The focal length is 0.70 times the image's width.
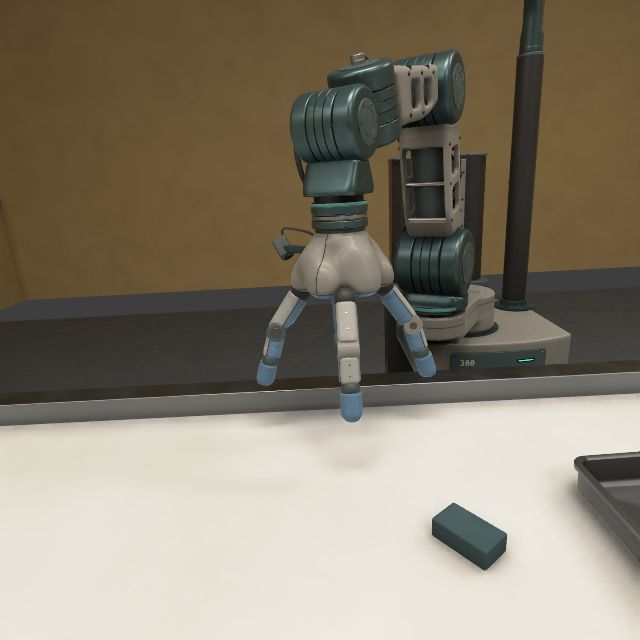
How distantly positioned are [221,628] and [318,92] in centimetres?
45.0

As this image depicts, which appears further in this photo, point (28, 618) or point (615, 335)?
point (615, 335)

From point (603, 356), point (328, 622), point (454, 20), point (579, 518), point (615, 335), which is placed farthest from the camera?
point (454, 20)

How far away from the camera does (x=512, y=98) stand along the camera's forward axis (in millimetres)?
4907

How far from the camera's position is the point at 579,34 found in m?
4.733

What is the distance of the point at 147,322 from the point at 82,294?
1.773 meters

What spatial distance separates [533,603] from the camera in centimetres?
31.3

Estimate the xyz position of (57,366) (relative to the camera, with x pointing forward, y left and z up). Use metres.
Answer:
(3.324, 1.910, -0.338)

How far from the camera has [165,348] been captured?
140.56 inches

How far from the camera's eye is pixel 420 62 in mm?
627

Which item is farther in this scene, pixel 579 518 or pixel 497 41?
pixel 497 41

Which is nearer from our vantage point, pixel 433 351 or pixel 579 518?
pixel 579 518

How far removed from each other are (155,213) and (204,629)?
5.450 m

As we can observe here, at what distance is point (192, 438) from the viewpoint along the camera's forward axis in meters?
0.545

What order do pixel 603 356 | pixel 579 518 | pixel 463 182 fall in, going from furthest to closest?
pixel 603 356 > pixel 463 182 > pixel 579 518

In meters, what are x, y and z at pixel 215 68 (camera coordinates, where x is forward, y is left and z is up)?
(4.814, 1.101, 2.649)

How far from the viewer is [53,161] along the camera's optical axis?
5.078 metres

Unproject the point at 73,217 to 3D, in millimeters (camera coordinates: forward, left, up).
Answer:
(5256, 2835, 1179)

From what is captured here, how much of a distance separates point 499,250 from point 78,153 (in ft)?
16.091

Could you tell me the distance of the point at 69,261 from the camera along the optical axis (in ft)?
17.728

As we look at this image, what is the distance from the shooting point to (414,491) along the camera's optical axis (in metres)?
0.431

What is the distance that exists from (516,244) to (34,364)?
352.4 cm

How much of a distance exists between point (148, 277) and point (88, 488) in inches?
211.10
